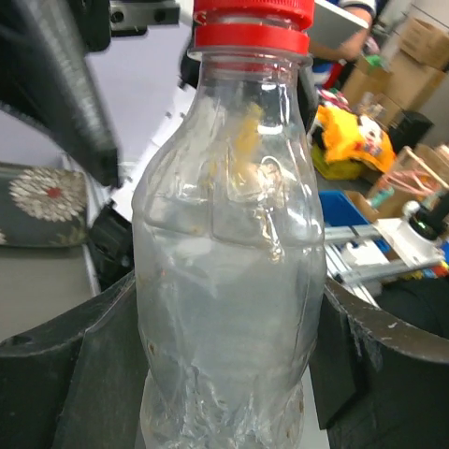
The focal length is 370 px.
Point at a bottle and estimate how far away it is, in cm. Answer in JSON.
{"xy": [230, 282], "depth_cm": 8.5}
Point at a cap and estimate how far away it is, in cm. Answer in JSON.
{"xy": [251, 22], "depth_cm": 8.4}
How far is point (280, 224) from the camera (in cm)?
8.6
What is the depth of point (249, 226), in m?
0.08
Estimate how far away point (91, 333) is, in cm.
8.0
